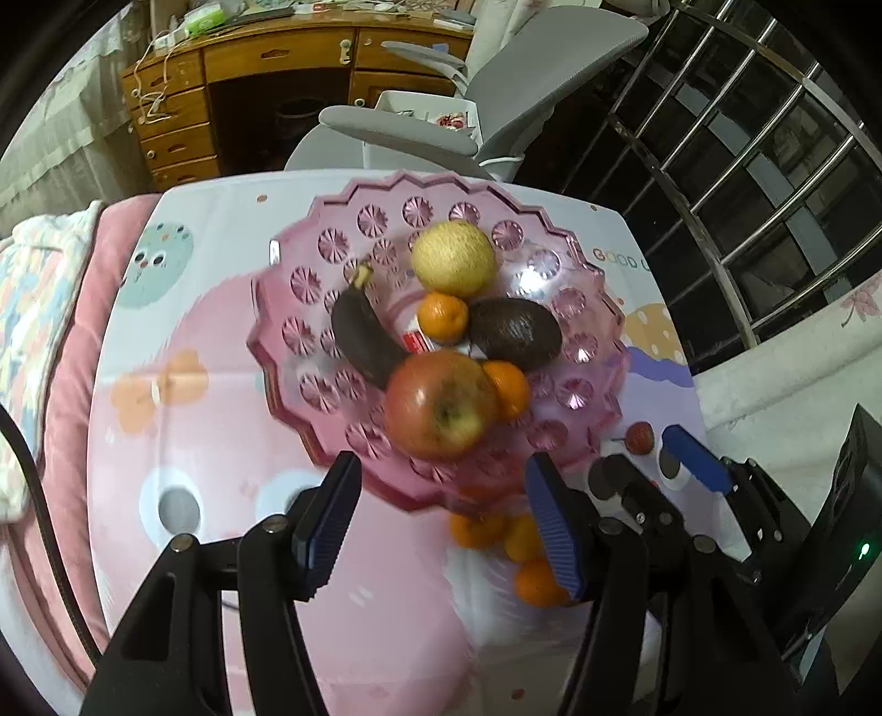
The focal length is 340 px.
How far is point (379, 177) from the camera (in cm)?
34.9
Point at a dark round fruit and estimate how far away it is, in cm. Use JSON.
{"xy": [638, 436], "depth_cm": 27.2}
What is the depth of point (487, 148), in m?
0.480
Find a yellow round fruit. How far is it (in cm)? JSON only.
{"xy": [455, 259], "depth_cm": 22.7}
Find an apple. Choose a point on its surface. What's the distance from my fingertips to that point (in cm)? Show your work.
Where the fingertips would meet: at (438, 462), depth ~ 13.1 cm
Apple: at (442, 403), depth ~ 17.3 cm
Ahead = object depth - fingertip depth = 17.3 - 13.1 = 4.2 cm
Right of the fingertips ~ 0.2 cm
Down from the fingertips ~ -1.9 cm
Straight-line distance = sqrt(ahead**2 + right**2 + down**2) = sqrt(4.2**2 + 0.2**2 + (-1.9)**2) = 4.6 cm
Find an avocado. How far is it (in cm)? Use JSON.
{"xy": [519, 331], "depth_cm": 23.4}
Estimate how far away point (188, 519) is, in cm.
18.6
